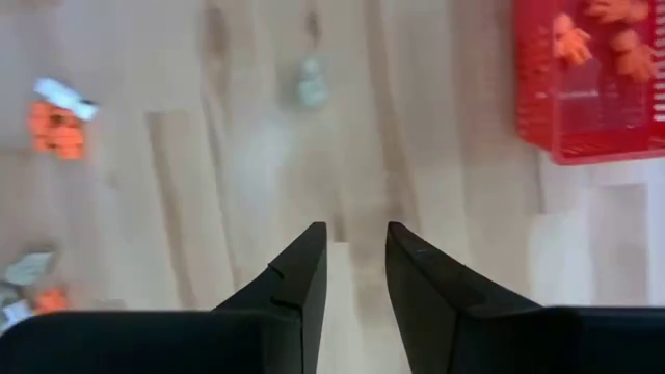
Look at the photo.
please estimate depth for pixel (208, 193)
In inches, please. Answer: 9.7 in
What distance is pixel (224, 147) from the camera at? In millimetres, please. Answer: 242 mm
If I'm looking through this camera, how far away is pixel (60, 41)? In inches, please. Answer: 9.3 in
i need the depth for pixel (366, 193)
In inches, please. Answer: 9.6 in
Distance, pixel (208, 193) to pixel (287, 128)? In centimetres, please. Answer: 7.5 cm
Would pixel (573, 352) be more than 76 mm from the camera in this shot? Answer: no
